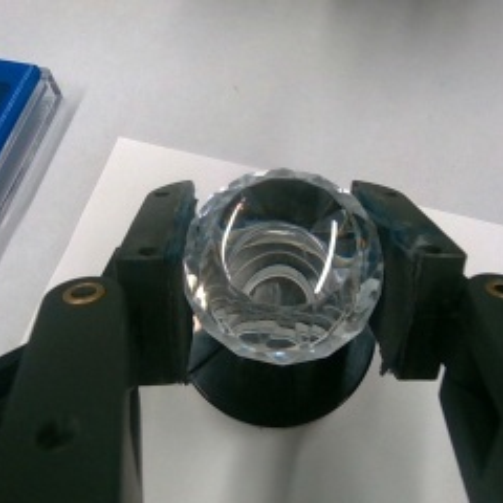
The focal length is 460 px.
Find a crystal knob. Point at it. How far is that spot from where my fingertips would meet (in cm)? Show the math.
Where the fingertips would meet: pixel (270, 232), depth ≈ 10.8 cm
Crystal knob: pixel (281, 248), depth ≈ 9.2 cm
Forward = object depth - fingertip depth = 9.2 - 10.8 = -1.6 cm
Right of the fingertips ≈ 0.2 cm
Down from the fingertips ≈ 0.4 cm
Total distance = √(forward² + right² + down²) = √((-1.6)² + 0.2² + 0.4²) = 1.7 cm
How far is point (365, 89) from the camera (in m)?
0.169
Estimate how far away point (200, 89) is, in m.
0.171
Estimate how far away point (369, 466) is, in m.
0.120
